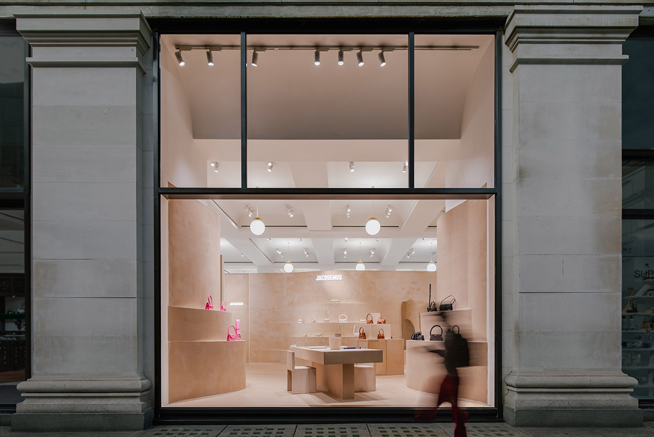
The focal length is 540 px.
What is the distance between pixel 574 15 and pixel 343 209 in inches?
369

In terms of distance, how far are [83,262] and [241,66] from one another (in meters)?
3.16

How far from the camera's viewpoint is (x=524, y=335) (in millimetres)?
6352

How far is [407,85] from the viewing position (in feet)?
23.4

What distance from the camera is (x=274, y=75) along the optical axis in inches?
290

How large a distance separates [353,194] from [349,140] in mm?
1549

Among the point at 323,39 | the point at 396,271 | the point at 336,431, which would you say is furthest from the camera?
the point at 396,271

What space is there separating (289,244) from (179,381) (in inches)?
623

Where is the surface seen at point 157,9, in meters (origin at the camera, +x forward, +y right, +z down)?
(6.76, -2.14, -2.64)

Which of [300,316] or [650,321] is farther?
[300,316]

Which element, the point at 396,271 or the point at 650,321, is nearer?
the point at 650,321

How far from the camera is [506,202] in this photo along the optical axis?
6.72 metres

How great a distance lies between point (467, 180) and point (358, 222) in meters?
9.42

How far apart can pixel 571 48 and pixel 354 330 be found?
1074 centimetres

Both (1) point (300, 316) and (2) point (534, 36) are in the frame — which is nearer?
(2) point (534, 36)

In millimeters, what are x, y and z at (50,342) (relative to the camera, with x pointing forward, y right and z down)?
(6312, -3262, 1465)

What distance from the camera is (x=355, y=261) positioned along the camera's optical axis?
27.9 meters

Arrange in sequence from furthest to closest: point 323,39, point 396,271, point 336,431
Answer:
point 396,271
point 323,39
point 336,431

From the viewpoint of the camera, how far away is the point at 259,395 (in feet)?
31.2

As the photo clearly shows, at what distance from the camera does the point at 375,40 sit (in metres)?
7.27

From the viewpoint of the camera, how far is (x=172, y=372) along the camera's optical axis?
7.40 metres

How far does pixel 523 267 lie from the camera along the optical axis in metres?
6.43

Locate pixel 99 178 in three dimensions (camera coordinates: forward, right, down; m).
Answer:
(6.52, -2.77, -0.49)
